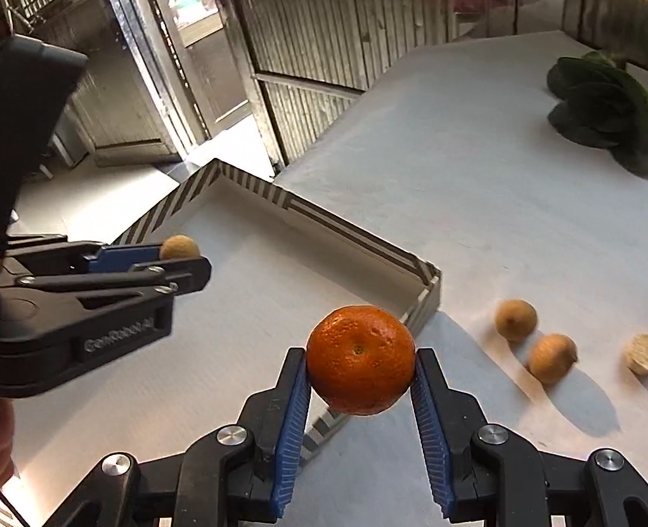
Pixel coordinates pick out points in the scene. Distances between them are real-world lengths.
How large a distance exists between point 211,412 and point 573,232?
278 mm

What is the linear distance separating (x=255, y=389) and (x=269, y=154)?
1197mm

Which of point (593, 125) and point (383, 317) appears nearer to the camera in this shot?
point (383, 317)

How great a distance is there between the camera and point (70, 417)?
0.235 m

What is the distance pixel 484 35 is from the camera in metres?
0.519

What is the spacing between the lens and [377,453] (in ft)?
0.621

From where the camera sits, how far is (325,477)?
0.187 metres

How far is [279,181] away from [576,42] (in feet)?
1.510

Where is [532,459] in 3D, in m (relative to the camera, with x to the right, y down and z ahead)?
(0.040, 0.039, 0.061)

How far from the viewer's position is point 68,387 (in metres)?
0.251

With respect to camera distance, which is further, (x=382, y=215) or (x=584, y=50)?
(x=584, y=50)

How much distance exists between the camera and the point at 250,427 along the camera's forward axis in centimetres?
8.1

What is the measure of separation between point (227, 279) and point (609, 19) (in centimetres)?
58.6

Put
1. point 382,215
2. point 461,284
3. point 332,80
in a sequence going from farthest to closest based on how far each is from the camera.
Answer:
point 332,80 > point 382,215 > point 461,284

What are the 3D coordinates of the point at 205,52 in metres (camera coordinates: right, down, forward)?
(-0.613, -1.057, 1.704)

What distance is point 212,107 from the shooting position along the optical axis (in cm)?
190.6

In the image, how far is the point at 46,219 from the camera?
1963mm

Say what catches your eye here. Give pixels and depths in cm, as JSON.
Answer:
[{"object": "round orange mandarin", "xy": [361, 361], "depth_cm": 10.4}]
